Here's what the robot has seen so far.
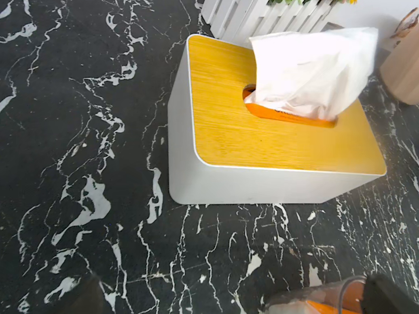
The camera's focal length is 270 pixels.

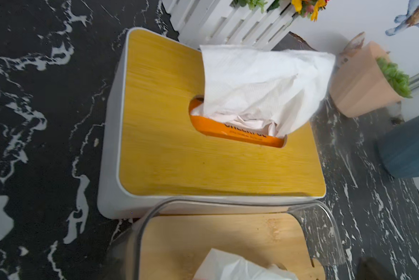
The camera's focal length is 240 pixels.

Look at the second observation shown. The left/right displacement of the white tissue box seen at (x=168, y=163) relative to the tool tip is 5.1 cm left.
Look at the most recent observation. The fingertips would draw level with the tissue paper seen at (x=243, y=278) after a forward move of 3.8 cm.
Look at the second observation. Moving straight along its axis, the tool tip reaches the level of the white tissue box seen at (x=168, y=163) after 7.6 cm.
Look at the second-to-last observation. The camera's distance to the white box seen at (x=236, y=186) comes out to 24.3 cm.
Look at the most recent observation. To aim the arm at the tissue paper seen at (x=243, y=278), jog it 0.1 cm left and 6.2 cm down.
